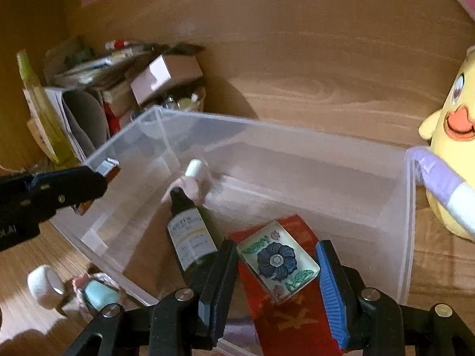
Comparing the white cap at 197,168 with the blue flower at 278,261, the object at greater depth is the white cap.
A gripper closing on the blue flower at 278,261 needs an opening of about 0.018m.
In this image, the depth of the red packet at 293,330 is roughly 0.091m.
